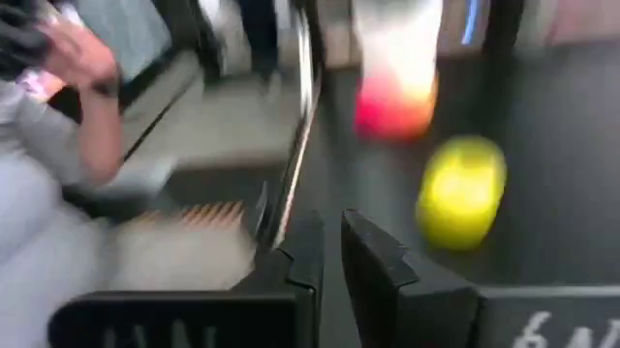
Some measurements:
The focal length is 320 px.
I'd like the distance from the camera to the point at column 458, row 142.
1) 20.6 centimetres
2) 32.0 centimetres
3) 49.6 centimetres
=> 3)
How far is the point at column 322, row 130 from where the picture was taken?
1) 58.0 centimetres
2) 100.9 centimetres
=> 1)
Which is the closer of the two, the point at column 382, row 168 or the point at column 447, row 98?
1) the point at column 447, row 98
2) the point at column 382, row 168
=> 2)
Need depth of the point at column 543, row 243 from the camera.
1) 19.9 centimetres
2) 33.8 centimetres
3) 97.2 centimetres
4) 57.3 centimetres
=> 2)
